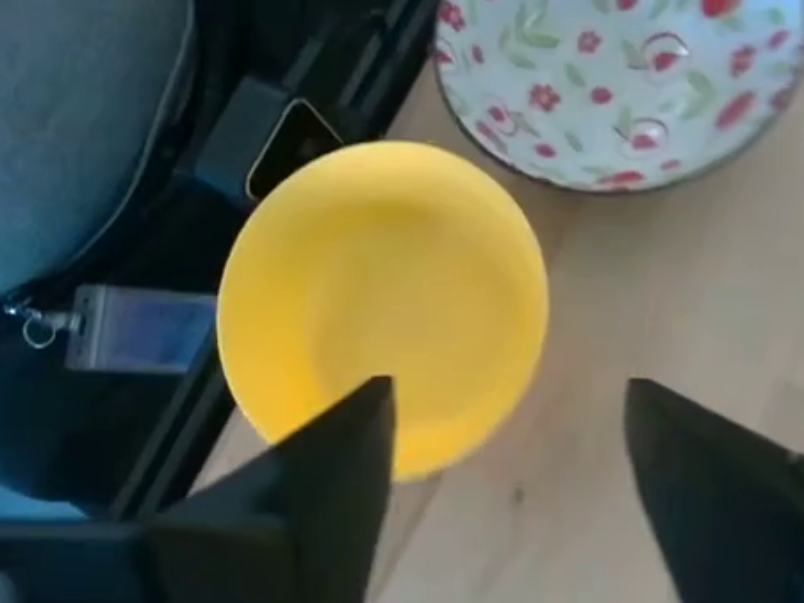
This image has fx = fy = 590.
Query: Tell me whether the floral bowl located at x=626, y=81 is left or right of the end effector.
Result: Right.
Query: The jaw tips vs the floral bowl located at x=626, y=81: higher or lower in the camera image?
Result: Lower.
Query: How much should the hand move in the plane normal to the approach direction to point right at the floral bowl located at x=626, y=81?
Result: 6.1 cm to the right, 6.5 cm up.
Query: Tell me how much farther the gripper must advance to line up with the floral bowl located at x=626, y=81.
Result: 16.9 cm.
